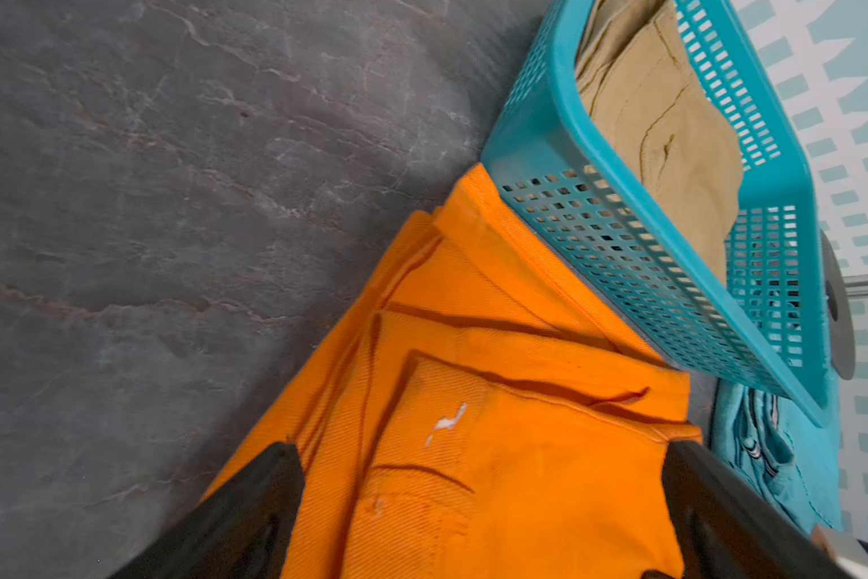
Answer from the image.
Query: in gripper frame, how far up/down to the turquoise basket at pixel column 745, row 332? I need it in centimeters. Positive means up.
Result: -5.1
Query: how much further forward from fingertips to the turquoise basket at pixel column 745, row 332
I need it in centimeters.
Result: 11.5
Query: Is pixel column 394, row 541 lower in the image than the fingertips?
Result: yes
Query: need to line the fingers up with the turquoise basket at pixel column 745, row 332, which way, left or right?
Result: right
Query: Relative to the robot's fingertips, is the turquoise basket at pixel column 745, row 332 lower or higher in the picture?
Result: higher
